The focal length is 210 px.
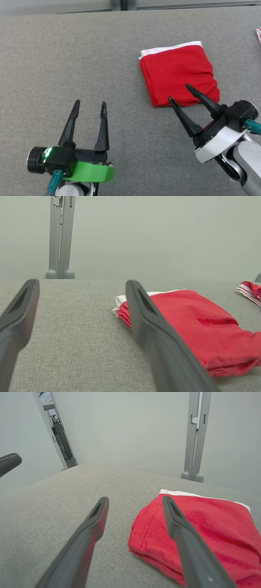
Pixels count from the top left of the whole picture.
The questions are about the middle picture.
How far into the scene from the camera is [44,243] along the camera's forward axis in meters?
0.67

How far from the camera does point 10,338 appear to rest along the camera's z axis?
65 millimetres

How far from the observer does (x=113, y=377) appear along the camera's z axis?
0.821 ft

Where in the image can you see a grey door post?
(57, 204)

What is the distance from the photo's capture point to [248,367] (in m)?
0.28

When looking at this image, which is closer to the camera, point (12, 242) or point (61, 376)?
point (61, 376)

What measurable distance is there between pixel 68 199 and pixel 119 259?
0.30 metres

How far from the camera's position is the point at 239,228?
3.144 feet

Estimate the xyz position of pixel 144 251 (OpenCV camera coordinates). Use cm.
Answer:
(5.2, -16.5, 84.3)

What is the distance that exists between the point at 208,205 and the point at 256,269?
1.520 feet

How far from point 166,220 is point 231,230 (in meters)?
0.31

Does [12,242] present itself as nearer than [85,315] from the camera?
No

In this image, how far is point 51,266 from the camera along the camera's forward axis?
0.72 metres

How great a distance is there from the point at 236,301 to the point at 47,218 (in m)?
0.56

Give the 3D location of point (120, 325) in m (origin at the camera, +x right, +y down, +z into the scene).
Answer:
(-0.015, 0.047, 0.330)

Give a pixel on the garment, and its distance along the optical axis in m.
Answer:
[204,329], 0.299 m

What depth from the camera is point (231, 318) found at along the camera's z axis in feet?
1.16

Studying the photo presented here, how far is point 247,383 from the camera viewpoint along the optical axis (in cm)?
30.1

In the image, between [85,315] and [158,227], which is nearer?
[85,315]
